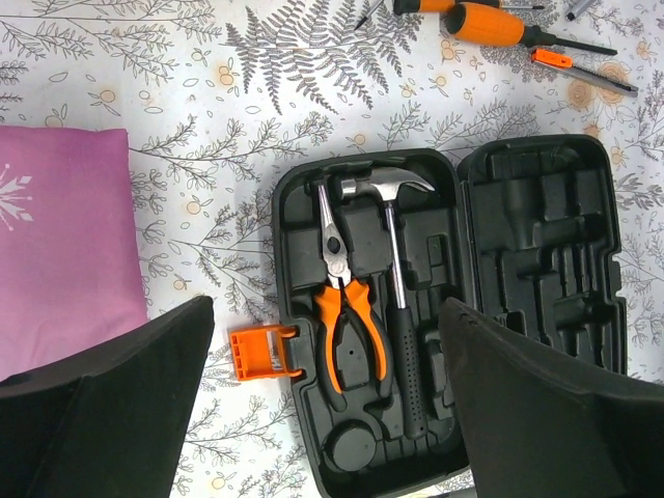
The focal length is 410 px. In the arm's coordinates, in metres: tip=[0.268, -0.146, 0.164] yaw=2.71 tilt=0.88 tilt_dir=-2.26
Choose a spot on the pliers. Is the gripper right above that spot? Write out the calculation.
Pliers: at (342, 285)
Where the gripper would land: (272, 276)
Error right in the image ≈ 0.051 m
Error up in the image ≈ -0.008 m
Image right, in the arm's axes = (cos(yaw), sin(yaw)) = (cos(2.71), sin(2.71)) = (-0.908, 0.418)
Image up, in the arm's axes = (-sin(yaw), cos(yaw)) = (-0.418, -0.908)
Move = error right × image right + error up × image up = 0.051 × (-0.908, 0.418) + (-0.008) × (-0.418, -0.908) = (-0.043, 0.029) m
Target = tip + move = (0.268, -0.146) + (-0.043, 0.029) = (0.225, -0.117) m
Distance to move = √((-0.043)² + 0.029²) = 0.052 m
Lined up (within 0.02 m)? 0.052 ≥ 0.02, so no
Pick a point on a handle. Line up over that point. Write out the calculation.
Handle: at (399, 319)
Where the gripper would land: (272, 276)
Error right in the image ≈ 0.098 m
Error up in the image ≈ -0.035 m
Image right, in the arm's axes = (cos(yaw), sin(yaw)) = (cos(2.71), sin(2.71)) = (-0.908, 0.418)
Image up, in the arm's axes = (-sin(yaw), cos(yaw)) = (-0.418, -0.908)
Move = error right × image right + error up × image up = 0.098 × (-0.908, 0.418) + (-0.035) × (-0.418, -0.908) = (-0.074, 0.073) m
Target = tip + move = (0.268, -0.146) + (-0.074, 0.073) = (0.194, -0.073) m
Distance to move = √((-0.074)² + 0.073²) = 0.104 m
Lined up before the move (within 0.02 m)? 0.104 ≥ 0.02, so no
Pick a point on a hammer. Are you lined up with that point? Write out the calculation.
Hammer: at (384, 184)
Where the gripper would land: (272, 276)
Error right in the image ≈ 0.082 m
Error up in the image ≈ 0.064 m
Image right, in the arm's axes = (cos(yaw), sin(yaw)) = (cos(2.71), sin(2.71)) = (-0.908, 0.418)
Image up, in the arm's axes = (-sin(yaw), cos(yaw)) = (-0.418, -0.908)
Move = error right × image right + error up × image up = 0.082 × (-0.908, 0.418) + 0.064 × (-0.418, -0.908) = (-0.101, -0.024) m
Target = tip + move = (0.268, -0.146) + (-0.101, -0.024) = (0.167, -0.170) m
Distance to move = √((-0.101)² + (-0.024)²) = 0.104 m
Lined up (within 0.02 m)? 0.104 ≥ 0.02, so no
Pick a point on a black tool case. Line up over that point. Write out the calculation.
Black tool case: at (515, 238)
Where the gripper would land: (272, 276)
Error right in the image ≈ 0.206 m
Error up in the image ≈ 0.026 m
Image right, in the arm's axes = (cos(yaw), sin(yaw)) = (cos(2.71), sin(2.71)) = (-0.908, 0.418)
Image up, in the arm's axes = (-sin(yaw), cos(yaw)) = (-0.418, -0.908)
Move = error right × image right + error up × image up = 0.206 × (-0.908, 0.418) + 0.026 × (-0.418, -0.908) = (-0.198, 0.062) m
Target = tip + move = (0.268, -0.146) + (-0.198, 0.062) = (0.070, -0.084) m
Distance to move = √((-0.198)² + 0.062²) = 0.207 m
Lined up before the move (within 0.02 m)? 0.207 ≥ 0.02, so no
